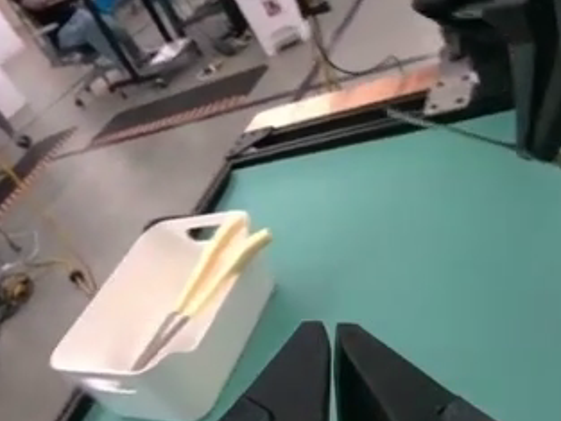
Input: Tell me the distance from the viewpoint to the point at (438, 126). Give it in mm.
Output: 685
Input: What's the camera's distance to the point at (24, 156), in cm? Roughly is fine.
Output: 485
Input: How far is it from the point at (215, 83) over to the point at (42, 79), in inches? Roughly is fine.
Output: 90
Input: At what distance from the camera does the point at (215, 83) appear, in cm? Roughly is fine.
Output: 414
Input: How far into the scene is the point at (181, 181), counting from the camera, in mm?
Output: 3116
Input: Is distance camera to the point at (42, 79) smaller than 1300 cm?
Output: Yes
